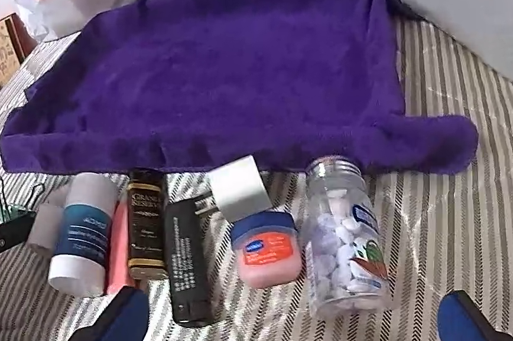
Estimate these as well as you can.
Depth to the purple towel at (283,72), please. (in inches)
Approx. 11.0 in.
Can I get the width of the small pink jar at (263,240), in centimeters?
Approx. 3.3 cm.
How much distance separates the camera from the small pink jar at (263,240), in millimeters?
Approx. 184 mm.
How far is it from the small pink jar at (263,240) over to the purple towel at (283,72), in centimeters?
Approx. 15.3 cm.
